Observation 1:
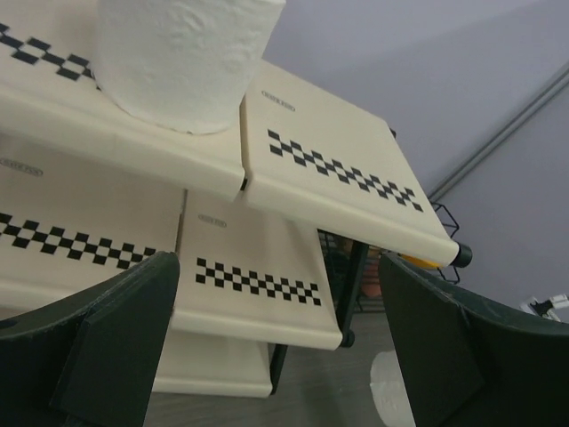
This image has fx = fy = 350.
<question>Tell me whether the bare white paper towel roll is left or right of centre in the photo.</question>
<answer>left</answer>
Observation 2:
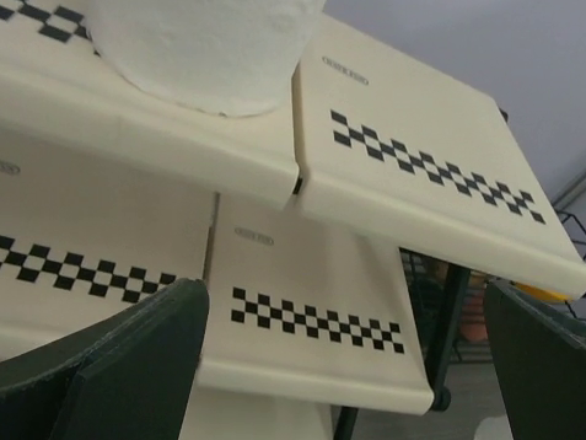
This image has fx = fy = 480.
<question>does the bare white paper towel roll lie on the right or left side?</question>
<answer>left</answer>
